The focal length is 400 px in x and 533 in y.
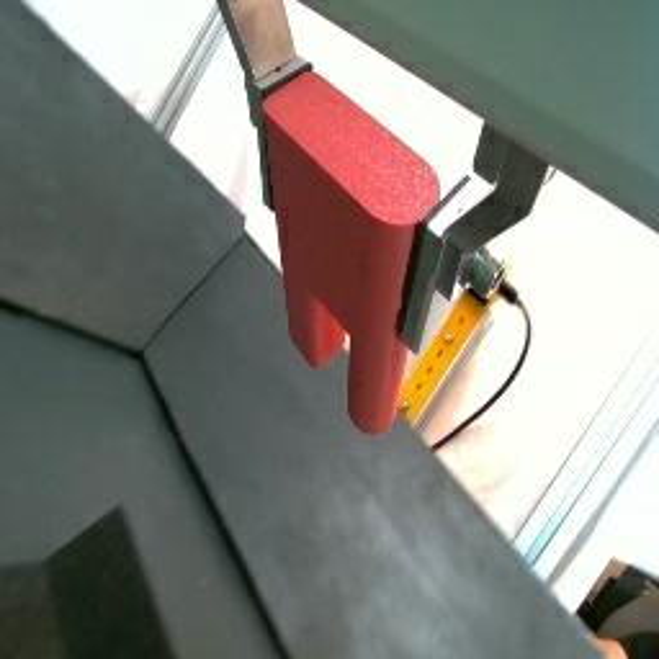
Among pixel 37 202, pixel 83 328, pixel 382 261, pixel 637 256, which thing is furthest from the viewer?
pixel 637 256

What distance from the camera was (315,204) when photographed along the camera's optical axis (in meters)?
0.132

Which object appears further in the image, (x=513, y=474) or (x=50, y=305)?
(x=513, y=474)

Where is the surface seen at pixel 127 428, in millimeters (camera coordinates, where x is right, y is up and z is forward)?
(-171, -64, 353)

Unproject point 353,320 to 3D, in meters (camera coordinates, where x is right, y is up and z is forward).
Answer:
(0.012, 0.003, 0.150)

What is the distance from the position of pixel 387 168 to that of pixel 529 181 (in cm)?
3.9

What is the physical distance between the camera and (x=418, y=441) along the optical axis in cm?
41.5

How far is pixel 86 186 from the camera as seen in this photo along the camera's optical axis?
40.0 centimetres

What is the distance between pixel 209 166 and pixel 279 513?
2.215 ft

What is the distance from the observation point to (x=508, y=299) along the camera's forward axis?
1.476ft

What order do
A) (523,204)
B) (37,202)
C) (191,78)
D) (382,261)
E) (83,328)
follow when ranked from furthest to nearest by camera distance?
(191,78)
(83,328)
(37,202)
(382,261)
(523,204)

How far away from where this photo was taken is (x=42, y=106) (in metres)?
0.369

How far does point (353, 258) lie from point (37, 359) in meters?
0.315

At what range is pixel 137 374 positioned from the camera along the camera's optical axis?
1.401 feet

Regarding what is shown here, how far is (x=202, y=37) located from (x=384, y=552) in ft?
3.005

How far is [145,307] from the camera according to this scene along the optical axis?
45.3cm

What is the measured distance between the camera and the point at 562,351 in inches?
18.30

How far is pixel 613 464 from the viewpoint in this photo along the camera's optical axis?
1.256ft

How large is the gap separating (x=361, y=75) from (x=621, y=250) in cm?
46.1

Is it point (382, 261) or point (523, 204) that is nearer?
point (523, 204)

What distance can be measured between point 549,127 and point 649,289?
1.607 feet

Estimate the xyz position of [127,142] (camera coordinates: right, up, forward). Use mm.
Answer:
(-215, 158, 443)

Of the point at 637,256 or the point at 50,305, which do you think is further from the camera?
the point at 637,256
